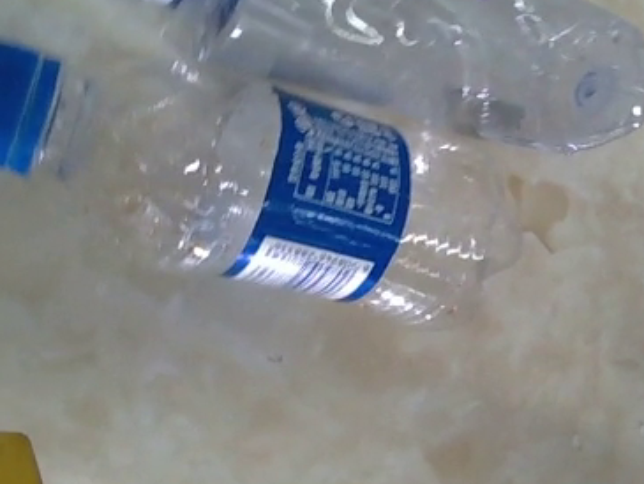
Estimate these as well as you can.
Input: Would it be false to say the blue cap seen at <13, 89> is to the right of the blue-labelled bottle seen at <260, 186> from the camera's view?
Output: yes
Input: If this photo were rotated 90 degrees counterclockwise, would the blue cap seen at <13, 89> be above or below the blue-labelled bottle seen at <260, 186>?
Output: below
